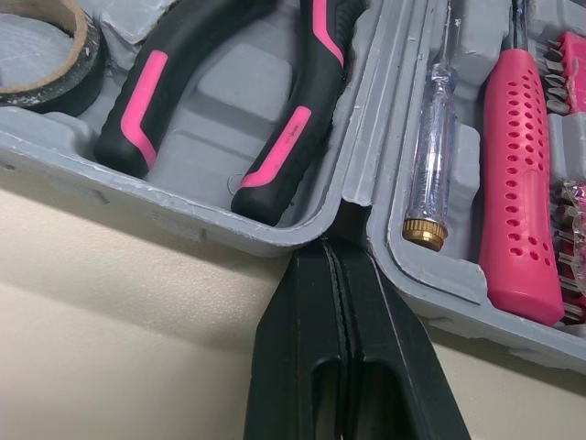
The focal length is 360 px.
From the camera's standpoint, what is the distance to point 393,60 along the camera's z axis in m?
0.102

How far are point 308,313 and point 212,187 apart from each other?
0.157 feet

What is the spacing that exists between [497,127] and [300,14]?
0.234 feet

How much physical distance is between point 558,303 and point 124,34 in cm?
12.6

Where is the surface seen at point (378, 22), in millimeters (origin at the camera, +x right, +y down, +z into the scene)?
(25, -60, 108)

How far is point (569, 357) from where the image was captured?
0.084 m

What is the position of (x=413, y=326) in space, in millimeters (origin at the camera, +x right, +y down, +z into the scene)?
(20, 18, 63)

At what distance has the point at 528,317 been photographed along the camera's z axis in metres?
0.086

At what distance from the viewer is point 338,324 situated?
0.202 ft

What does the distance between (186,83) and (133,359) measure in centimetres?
7.1

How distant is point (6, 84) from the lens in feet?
0.274

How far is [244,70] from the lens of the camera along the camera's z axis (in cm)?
10.8

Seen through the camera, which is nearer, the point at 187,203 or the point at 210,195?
the point at 187,203

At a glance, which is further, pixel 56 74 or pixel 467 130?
pixel 467 130

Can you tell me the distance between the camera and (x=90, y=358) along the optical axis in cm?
7.9

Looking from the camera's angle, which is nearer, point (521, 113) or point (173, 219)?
point (173, 219)

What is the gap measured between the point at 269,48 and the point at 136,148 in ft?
0.188

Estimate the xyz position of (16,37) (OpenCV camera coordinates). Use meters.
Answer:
(-0.071, -0.047, 0.090)

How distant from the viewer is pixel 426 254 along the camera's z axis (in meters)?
0.082

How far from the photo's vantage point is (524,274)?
8.7 centimetres

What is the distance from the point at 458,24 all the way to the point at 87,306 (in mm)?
145
